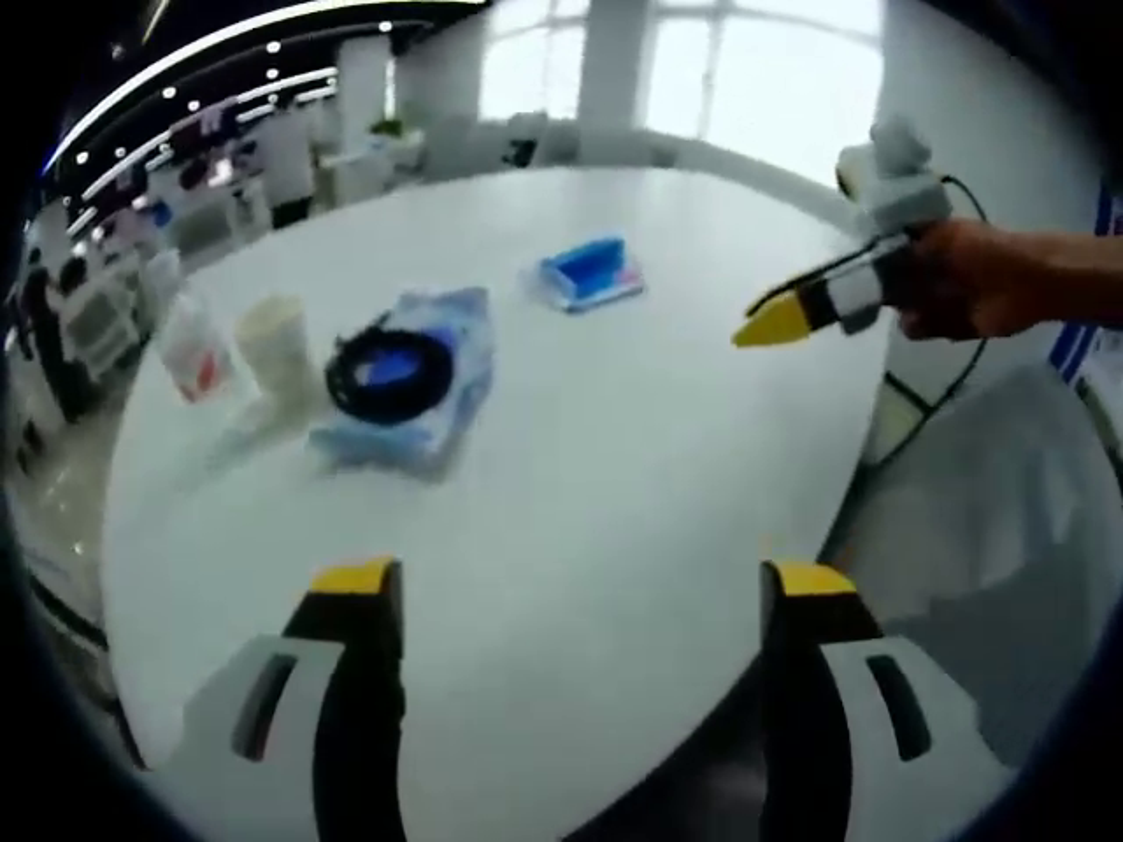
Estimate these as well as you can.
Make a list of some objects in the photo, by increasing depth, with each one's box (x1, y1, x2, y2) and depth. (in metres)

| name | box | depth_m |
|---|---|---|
| white paper cup | [235, 295, 314, 403] | 0.211 |
| black coiled cable | [325, 318, 454, 426] | 0.256 |

